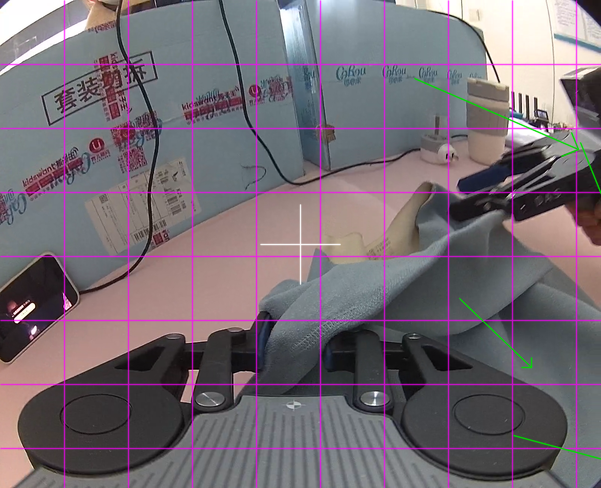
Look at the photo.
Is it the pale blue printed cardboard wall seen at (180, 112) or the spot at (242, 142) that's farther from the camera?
The spot at (242, 142) sits farther back.

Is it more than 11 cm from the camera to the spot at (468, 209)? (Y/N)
Y

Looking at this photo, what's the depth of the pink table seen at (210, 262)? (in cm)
Depth: 27.6 cm.

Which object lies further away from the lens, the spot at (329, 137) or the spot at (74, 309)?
The spot at (329, 137).

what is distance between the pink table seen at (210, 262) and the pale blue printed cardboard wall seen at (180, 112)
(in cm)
Looks like 17.2 cm.

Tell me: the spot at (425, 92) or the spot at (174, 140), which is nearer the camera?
The spot at (174, 140) is closer to the camera.

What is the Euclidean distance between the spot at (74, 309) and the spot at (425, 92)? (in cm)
approx 62.4 cm

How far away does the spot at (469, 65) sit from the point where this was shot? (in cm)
Close to 40.9 cm.

